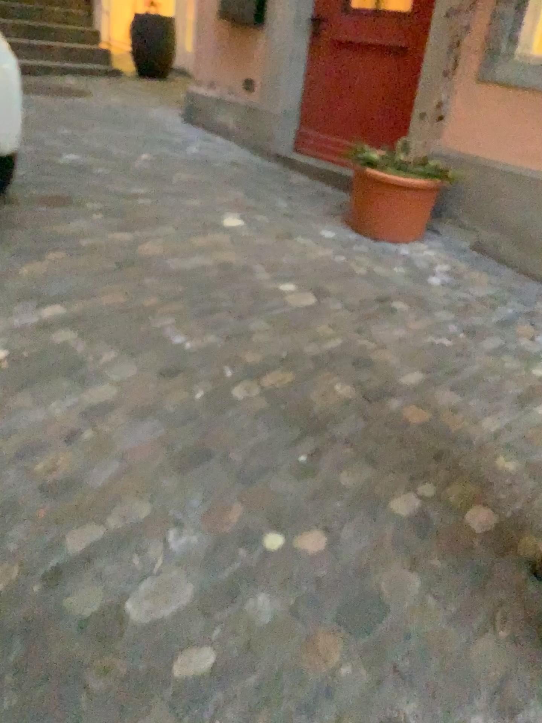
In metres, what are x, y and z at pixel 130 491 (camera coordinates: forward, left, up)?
(1.53, 0.35, -0.35)

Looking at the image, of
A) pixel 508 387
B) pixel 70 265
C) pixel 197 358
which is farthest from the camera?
pixel 70 265

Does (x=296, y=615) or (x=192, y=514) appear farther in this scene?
(x=192, y=514)

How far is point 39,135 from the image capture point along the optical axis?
411 centimetres

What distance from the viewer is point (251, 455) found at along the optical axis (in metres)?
1.71

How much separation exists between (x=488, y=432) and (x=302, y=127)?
3124 mm

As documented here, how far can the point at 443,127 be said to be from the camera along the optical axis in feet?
11.1

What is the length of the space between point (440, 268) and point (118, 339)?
1.81 meters

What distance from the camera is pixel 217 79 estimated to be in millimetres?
4680

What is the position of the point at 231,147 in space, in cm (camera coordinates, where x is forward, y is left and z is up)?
(466, 30, 159)

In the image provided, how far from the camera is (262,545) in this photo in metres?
1.45

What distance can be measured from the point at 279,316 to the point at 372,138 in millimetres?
2090

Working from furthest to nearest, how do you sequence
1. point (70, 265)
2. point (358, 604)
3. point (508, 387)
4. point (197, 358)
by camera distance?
point (70, 265) > point (508, 387) > point (197, 358) > point (358, 604)

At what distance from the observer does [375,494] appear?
166cm

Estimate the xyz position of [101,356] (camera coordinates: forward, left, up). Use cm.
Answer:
(201, 56, -1)

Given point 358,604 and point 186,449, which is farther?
point 186,449

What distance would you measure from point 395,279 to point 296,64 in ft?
7.00

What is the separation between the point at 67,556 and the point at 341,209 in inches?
113

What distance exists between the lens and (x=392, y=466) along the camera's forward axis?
1.77 metres

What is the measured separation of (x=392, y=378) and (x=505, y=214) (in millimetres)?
1568

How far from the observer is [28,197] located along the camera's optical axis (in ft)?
10.2

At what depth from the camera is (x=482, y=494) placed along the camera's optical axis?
172cm
